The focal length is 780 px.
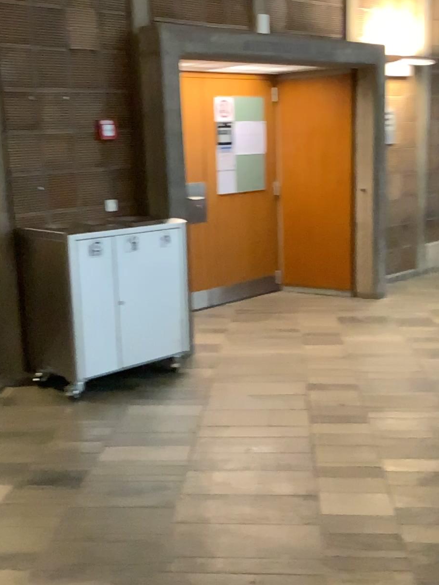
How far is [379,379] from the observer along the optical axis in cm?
484

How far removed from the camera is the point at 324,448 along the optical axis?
12.5 feet

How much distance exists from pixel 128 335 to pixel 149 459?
1.32 meters

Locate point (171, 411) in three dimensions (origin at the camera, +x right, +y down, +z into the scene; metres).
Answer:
(-0.27, 0.68, 4.39)

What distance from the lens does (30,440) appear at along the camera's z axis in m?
4.01

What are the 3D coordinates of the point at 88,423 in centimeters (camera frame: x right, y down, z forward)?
(-72, 72, 425)

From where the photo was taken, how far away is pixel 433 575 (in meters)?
2.68

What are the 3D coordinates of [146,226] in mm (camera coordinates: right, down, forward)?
(-470, -421, 4978)

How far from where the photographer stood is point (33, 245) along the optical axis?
4.72 m

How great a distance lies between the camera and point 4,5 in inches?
190

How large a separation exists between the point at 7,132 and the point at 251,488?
8.96 ft

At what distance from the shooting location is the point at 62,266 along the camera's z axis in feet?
15.0

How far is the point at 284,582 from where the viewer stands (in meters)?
2.67

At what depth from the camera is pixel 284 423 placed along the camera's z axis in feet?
13.7
